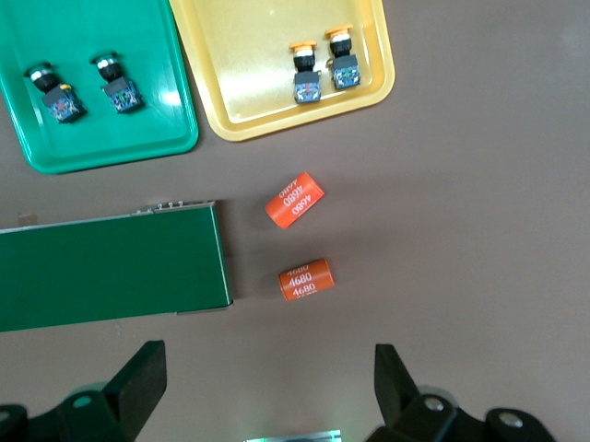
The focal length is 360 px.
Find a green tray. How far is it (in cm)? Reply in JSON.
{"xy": [60, 32], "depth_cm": 49.1}
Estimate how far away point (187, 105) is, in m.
0.496
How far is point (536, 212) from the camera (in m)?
0.566
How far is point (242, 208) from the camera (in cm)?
55.7
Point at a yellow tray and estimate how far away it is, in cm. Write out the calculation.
Position in the image: (236, 40)
Endpoints: (193, 72), (387, 34)
Size in the image = √((387 − 193)² + (72 − 34)²) = 198 px
True size ≈ 26.6 cm
Depth = focal length × true size ÷ size in the image = 360 × 26.6 ÷ 198 = 48.4 cm
